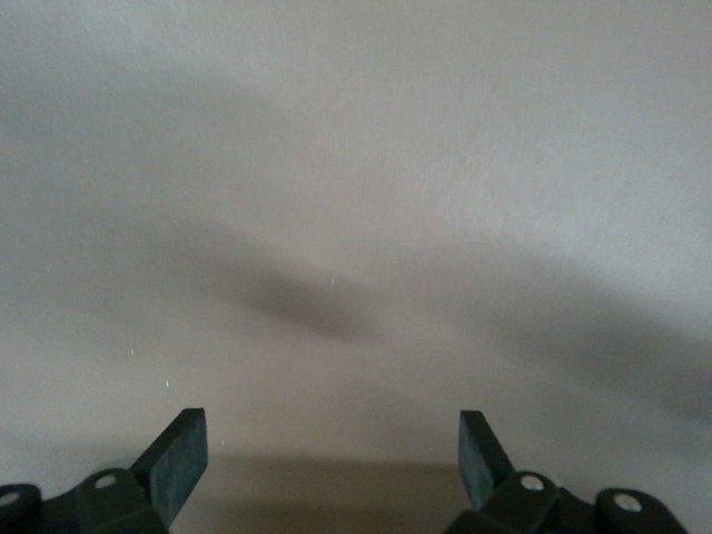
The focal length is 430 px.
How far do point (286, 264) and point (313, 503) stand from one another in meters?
0.152

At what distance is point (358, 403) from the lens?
24.5 cm

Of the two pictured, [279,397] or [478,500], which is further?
[279,397]

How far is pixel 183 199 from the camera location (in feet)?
0.689

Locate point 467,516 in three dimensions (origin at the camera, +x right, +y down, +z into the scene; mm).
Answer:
(22, 51, 88)

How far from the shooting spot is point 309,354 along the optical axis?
0.235m

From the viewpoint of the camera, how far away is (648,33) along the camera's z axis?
197 millimetres

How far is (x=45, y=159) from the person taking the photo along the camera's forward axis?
0.664ft

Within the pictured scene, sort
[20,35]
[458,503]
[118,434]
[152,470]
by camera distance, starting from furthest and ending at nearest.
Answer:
[458,503]
[118,434]
[20,35]
[152,470]

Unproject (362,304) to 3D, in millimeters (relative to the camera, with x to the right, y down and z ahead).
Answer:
(1, 17, 229)

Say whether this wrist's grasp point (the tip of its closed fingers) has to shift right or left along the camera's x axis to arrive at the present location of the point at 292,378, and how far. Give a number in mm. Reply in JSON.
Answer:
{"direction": "left", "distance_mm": 27}

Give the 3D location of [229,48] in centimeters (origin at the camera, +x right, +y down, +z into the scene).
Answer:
(-5.8, -10.1, 19.3)

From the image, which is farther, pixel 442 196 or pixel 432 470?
pixel 432 470

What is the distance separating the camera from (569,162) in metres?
0.212

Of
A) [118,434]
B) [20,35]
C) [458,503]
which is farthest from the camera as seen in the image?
[458,503]

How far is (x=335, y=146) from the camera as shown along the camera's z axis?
8.11 inches

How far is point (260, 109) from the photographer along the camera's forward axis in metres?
0.200

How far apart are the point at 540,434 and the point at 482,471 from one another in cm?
16.0

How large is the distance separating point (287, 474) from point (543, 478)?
0.615 feet

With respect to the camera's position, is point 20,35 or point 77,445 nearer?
point 20,35

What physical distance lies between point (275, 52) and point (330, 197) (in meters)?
0.070

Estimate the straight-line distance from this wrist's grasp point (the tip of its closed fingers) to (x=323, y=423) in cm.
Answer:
8.8

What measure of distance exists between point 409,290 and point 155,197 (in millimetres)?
136

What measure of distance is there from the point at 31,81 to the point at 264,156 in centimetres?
10.8

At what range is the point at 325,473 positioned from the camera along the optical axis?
0.844ft

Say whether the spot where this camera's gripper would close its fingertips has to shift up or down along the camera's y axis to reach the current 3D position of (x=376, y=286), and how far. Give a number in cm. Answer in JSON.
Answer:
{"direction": "up", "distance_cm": 5.5}

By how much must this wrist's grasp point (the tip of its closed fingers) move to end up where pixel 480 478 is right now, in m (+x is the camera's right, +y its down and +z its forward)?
(0.045, -0.003, -0.041)
